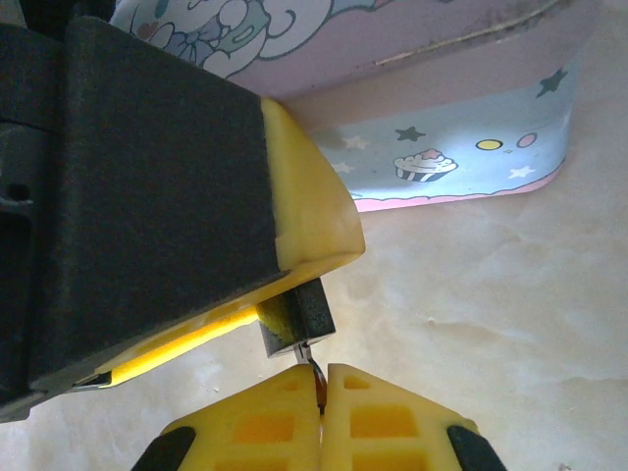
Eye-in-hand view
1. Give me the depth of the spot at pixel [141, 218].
Maybe 6.1 centimetres.
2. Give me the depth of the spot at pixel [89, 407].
Maybe 19.3 centimetres.
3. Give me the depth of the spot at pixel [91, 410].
Maybe 19.1 centimetres.
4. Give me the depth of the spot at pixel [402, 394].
Maybe 7.5 centimetres.
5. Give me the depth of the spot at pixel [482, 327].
Maybe 11.7 centimetres.
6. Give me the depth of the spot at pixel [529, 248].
Maybe 11.6 centimetres.
